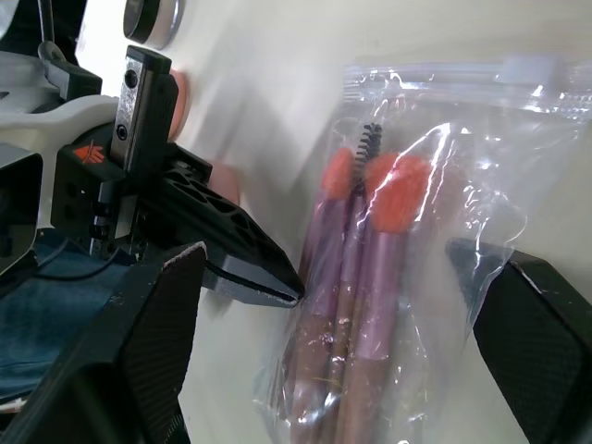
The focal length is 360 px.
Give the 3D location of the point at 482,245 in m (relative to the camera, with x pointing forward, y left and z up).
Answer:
(0.086, -0.045, -0.006)

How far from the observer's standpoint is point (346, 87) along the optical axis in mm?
136

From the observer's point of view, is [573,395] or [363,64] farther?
[363,64]

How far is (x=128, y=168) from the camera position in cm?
12.9

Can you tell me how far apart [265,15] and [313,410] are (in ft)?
0.589

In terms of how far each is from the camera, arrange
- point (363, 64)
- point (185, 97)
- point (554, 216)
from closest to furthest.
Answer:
point (554, 216) < point (363, 64) < point (185, 97)

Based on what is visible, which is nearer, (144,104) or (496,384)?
(496,384)

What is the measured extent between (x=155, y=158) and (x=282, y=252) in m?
0.059

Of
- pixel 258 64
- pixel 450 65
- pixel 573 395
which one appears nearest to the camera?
pixel 573 395

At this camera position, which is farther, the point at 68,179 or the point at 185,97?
the point at 185,97

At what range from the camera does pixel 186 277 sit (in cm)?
8.5

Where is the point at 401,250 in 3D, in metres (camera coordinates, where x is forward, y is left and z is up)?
(0.101, -0.029, -0.009)

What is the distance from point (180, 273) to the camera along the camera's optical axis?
81 mm

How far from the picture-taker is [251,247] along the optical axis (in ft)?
0.418

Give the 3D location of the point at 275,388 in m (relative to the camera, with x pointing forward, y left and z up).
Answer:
(0.145, 0.008, -0.068)

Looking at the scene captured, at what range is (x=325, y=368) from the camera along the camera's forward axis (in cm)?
11.4

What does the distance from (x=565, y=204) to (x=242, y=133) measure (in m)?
0.146

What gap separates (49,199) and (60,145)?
0.021 m

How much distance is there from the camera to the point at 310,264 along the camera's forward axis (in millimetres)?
127

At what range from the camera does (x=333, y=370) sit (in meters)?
0.113

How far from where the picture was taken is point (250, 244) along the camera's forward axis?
12.9cm

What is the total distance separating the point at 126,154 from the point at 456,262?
11.2cm

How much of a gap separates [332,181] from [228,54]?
0.135 m
